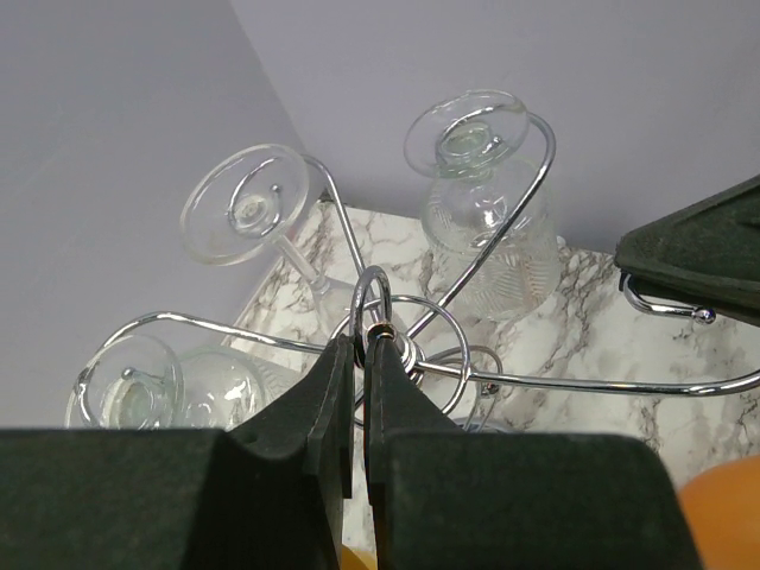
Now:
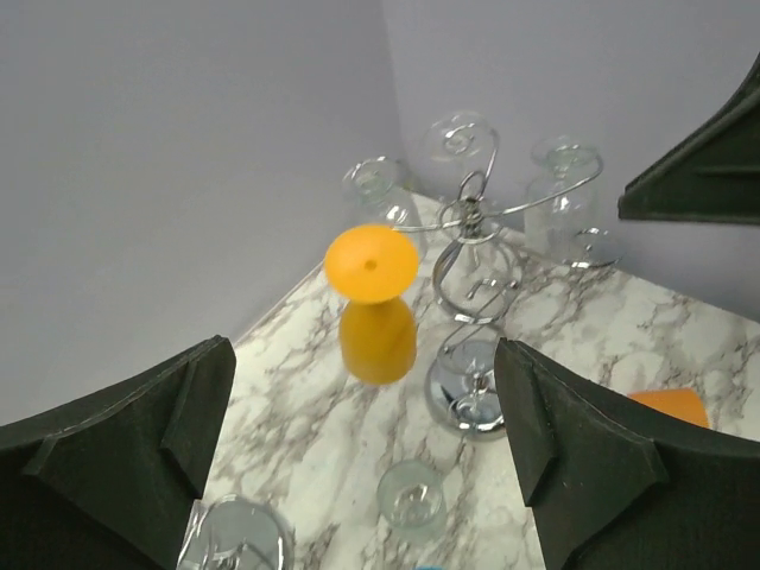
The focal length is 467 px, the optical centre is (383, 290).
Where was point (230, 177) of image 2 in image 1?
[29, 270]
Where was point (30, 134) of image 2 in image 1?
out of view
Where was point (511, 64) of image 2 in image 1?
[408, 0]
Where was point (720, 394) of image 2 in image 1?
out of view
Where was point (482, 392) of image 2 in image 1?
hidden
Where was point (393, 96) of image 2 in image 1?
[268, 86]
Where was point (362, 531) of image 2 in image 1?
out of view
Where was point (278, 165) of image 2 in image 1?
[111, 228]
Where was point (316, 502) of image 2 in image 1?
out of view
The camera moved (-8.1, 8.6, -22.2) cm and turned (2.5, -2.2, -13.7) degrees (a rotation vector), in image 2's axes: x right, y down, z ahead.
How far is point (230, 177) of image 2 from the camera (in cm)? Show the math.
In image 1: (29, 270)
Lens distortion: small
Without the rotation = (29, 270) rotated by (-2.5, 2.2, 13.7) degrees = (70, 212)
Disparity in x = 70 - 230 = -160 px
Pixels from centre = 70 - 383 = -313 px
Depth = (focal length × move right - pixels from centre × move ahead) / disparity = (467 × (-8.1) - (-313) × (-22.2)) / (-160) = (-3782.7 - 6948.6) / (-160) = -10731.3 / (-160) = 67.1 cm
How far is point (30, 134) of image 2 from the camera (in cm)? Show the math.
In image 1: out of view, so can't triangulate
Estimated depth ≈ 46.1 cm
